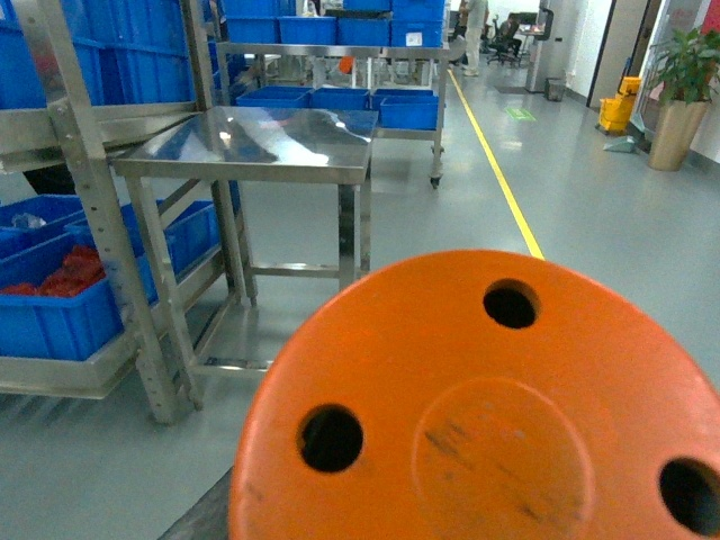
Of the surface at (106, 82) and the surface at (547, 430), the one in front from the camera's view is the surface at (547, 430).
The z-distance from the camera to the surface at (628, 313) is 7.8 centimetres.
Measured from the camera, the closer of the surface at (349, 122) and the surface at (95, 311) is the surface at (95, 311).
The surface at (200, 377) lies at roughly 152.7 centimetres from the camera.
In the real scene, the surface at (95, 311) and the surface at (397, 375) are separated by 117.7 centimetres, point to point.
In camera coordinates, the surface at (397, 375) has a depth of 7.5 centimetres.
